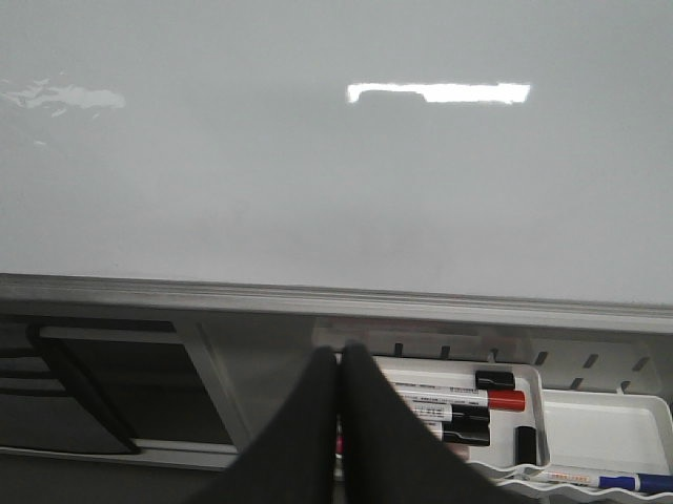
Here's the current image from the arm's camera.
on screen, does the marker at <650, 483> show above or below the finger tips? below
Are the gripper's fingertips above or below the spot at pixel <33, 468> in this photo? above
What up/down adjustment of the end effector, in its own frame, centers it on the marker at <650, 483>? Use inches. down by 9.5in
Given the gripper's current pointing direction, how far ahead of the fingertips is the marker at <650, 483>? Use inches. about 7.9in
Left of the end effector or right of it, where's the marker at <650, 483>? right
